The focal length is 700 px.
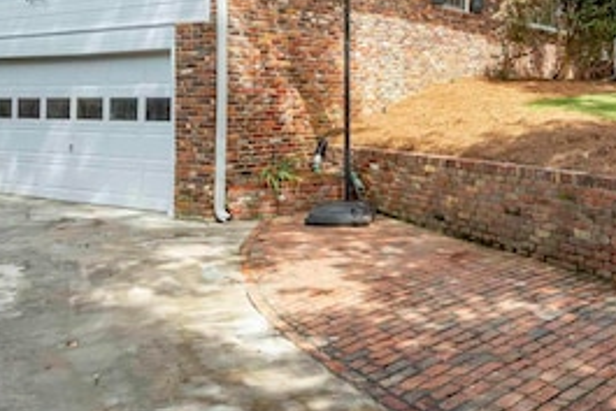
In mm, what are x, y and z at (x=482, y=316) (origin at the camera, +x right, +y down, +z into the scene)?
(1165, 714, 4643)

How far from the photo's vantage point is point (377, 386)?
145 inches

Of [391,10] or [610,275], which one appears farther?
[391,10]

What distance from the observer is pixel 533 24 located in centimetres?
1189

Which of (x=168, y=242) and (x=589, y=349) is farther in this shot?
(x=168, y=242)

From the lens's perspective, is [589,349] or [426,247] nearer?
[589,349]

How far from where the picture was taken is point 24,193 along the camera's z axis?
422 inches

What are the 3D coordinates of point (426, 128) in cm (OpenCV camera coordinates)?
(146, -95, 834)

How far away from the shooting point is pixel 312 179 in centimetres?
871

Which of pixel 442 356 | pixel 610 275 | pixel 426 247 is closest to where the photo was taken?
pixel 442 356

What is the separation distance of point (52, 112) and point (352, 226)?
5.13m

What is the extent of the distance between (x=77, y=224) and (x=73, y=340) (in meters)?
4.02

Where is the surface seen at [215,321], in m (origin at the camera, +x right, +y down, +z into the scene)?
(-0.57, 0.72, 4.77)

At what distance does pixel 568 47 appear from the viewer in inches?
495

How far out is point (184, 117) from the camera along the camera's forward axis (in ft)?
27.0

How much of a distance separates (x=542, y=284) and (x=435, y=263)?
37.6 inches

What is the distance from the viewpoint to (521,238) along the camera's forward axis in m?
6.18

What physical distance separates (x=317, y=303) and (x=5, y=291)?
2.36 metres

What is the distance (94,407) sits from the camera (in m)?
3.57

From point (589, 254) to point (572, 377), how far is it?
2128 mm

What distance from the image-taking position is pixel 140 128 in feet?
29.6

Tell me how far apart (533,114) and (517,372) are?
16.8 ft

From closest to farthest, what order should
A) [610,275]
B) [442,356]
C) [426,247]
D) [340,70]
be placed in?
[442,356] < [610,275] < [426,247] < [340,70]
